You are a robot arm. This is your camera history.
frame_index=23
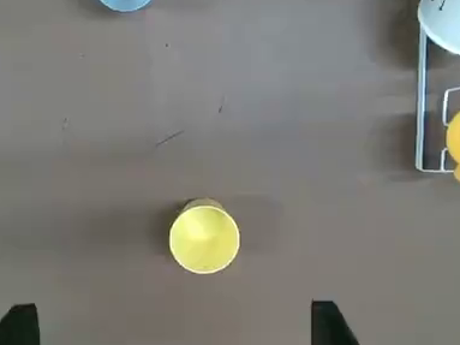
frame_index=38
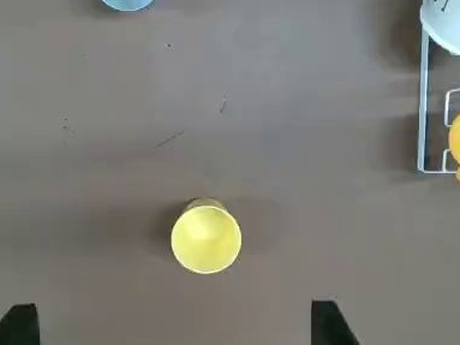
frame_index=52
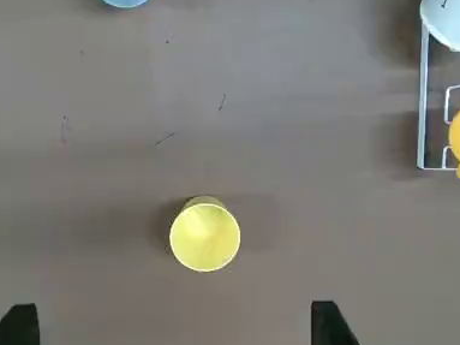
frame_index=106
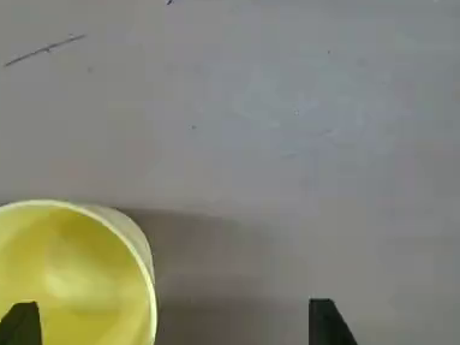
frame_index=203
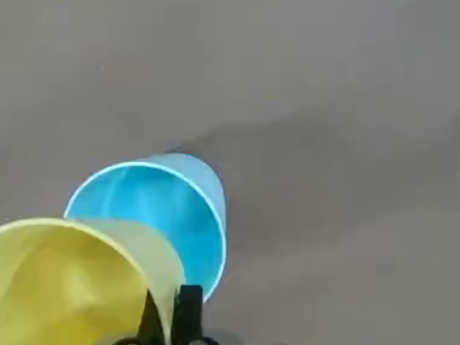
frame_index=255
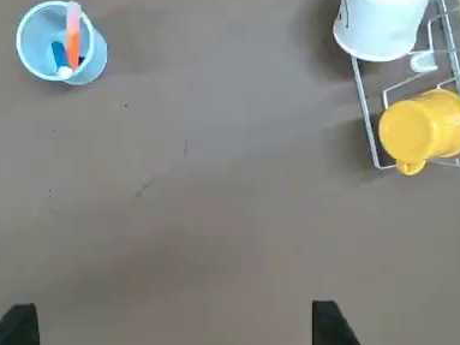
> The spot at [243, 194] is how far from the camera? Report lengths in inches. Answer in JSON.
{"result_in": 25.0}
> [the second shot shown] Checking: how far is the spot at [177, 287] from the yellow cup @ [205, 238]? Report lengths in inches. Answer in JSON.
{"result_in": 4.2}
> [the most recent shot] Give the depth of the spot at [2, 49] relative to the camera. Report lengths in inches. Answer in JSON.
{"result_in": 23.6}
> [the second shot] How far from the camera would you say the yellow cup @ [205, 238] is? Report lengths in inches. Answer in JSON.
{"result_in": 21.2}
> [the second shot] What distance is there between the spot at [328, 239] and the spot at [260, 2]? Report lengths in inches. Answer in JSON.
{"result_in": 12.1}
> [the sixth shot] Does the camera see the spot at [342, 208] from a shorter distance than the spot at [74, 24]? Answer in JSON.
{"result": false}
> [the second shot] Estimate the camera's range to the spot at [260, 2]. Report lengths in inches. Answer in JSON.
{"result_in": 21.5}
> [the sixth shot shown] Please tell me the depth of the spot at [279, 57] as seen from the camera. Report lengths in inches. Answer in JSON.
{"result_in": 24.3}
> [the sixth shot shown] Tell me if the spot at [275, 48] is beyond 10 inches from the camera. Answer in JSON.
{"result": true}
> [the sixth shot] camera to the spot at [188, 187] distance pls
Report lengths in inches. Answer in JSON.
{"result_in": 24.8}
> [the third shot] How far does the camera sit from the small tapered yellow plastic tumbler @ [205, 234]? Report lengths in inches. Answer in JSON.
{"result_in": 21.1}
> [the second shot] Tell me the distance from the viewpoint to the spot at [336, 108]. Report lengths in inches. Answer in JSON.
{"result_in": 22.7}
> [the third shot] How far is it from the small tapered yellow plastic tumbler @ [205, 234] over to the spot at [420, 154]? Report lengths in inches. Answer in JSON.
{"result_in": 11.2}
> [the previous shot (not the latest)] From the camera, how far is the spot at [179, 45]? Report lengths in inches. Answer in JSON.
{"result_in": 10.8}
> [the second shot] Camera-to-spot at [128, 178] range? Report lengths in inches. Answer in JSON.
{"result_in": 22.7}
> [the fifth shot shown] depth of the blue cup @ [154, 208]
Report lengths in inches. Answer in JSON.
{"result_in": 11.1}
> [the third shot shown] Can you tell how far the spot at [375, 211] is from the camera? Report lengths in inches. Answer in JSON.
{"result_in": 23.6}
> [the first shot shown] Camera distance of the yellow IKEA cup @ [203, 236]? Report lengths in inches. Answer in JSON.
{"result_in": 21.2}
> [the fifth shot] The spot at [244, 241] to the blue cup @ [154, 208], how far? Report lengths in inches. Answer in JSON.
{"result_in": 2.4}
